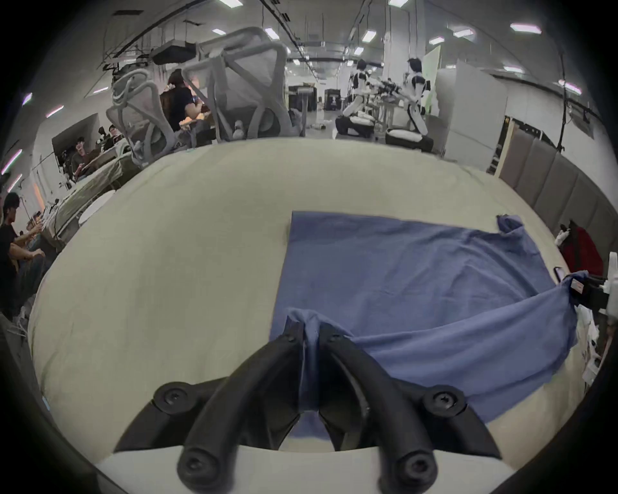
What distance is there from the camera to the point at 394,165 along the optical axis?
1.572 feet

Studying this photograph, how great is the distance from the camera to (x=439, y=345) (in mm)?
119

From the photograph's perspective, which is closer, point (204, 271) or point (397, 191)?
point (204, 271)

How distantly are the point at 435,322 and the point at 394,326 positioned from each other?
0.047 meters

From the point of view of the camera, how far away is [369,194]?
34.0cm

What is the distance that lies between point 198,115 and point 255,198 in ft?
4.499

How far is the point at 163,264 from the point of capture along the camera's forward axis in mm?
208

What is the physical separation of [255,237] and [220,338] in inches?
5.58

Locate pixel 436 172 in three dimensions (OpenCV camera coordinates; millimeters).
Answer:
(424, -252, 481)

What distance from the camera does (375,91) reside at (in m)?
2.162

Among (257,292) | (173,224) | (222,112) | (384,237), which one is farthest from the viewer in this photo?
(222,112)

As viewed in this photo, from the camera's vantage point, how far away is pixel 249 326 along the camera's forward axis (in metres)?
0.158

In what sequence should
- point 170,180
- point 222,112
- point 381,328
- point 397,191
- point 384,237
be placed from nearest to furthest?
point 381,328 → point 384,237 → point 397,191 → point 170,180 → point 222,112

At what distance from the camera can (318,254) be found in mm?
216

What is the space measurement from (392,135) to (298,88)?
6.524 feet

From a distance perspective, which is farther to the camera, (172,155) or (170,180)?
(172,155)

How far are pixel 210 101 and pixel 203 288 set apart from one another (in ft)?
3.078

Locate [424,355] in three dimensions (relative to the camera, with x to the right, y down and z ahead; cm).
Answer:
(9.6, 9.0, 11.6)

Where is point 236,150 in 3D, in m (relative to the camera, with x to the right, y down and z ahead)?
(-0.272, -0.363, 0.590)

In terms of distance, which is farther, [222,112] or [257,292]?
[222,112]

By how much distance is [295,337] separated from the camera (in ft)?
0.297

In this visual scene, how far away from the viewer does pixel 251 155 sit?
530 mm

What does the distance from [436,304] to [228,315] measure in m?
0.218
